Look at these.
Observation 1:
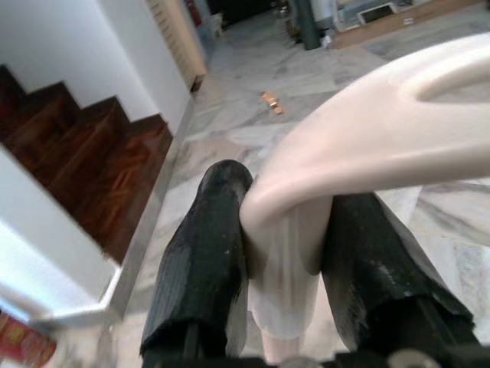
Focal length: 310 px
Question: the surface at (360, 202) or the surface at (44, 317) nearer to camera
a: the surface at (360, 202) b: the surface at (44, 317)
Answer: a

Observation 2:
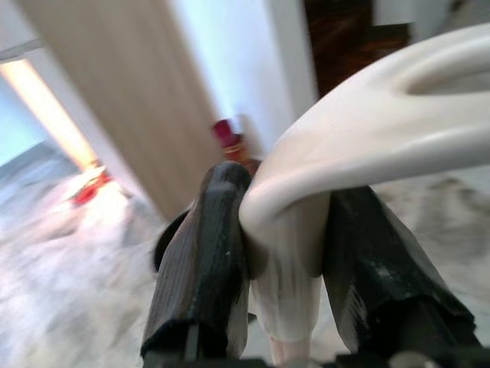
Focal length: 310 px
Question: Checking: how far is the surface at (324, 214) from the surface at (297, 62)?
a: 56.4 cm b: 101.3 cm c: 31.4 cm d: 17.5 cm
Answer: b

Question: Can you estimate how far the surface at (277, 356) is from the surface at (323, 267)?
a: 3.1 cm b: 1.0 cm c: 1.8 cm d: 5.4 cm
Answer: d

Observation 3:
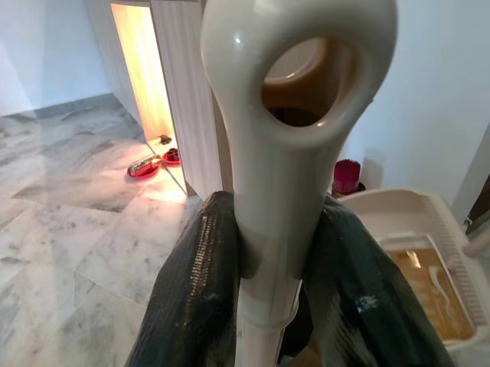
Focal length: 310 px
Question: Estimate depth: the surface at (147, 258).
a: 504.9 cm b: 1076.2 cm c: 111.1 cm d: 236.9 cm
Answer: c

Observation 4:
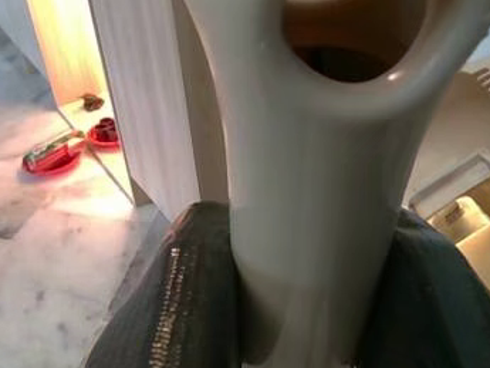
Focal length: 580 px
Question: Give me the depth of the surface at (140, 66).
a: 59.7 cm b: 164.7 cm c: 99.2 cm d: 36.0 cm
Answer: c

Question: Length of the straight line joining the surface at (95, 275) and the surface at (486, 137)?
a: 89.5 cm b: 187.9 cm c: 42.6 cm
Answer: a

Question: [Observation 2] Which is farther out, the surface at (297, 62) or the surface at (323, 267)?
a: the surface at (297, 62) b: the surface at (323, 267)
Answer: a

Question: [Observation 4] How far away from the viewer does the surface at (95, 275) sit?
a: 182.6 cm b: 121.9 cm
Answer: b

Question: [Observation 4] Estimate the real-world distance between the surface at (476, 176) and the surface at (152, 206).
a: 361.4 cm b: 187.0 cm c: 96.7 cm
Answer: c

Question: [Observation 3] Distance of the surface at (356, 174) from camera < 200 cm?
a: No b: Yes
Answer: b

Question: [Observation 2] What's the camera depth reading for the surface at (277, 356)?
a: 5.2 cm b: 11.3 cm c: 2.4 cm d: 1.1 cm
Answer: b

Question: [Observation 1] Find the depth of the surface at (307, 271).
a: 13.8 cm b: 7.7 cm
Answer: b

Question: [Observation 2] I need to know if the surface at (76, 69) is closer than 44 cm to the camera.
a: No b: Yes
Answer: a

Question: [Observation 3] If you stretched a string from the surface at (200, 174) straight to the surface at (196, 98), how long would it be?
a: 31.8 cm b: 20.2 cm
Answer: a

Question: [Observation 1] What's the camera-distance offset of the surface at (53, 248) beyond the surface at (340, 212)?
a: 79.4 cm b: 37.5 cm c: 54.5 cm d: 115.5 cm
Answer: a

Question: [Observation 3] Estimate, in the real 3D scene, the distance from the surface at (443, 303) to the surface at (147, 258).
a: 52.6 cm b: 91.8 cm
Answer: b

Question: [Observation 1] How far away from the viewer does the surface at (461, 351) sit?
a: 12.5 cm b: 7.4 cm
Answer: b

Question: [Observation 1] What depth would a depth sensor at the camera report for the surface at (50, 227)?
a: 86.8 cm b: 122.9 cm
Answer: a

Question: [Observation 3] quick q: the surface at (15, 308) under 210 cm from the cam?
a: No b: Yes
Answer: b

